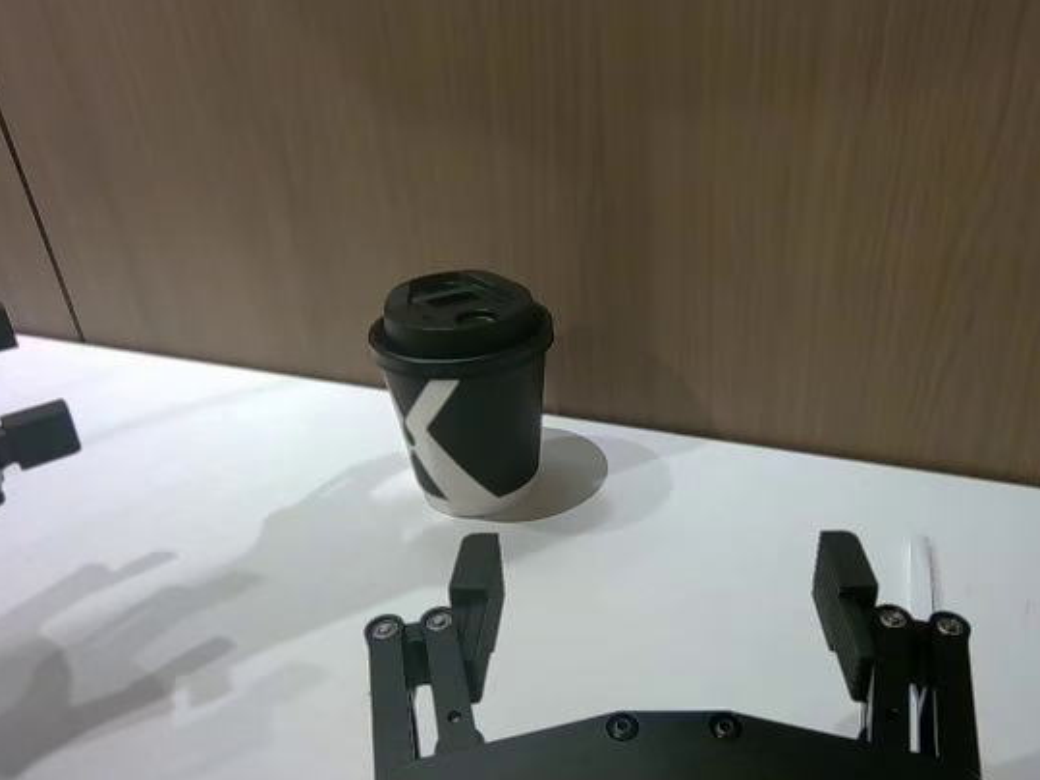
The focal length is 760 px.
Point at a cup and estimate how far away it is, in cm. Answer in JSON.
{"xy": [460, 340], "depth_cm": 34.3}
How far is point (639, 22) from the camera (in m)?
0.36
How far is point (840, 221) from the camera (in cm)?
37.7
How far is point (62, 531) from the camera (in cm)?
38.7
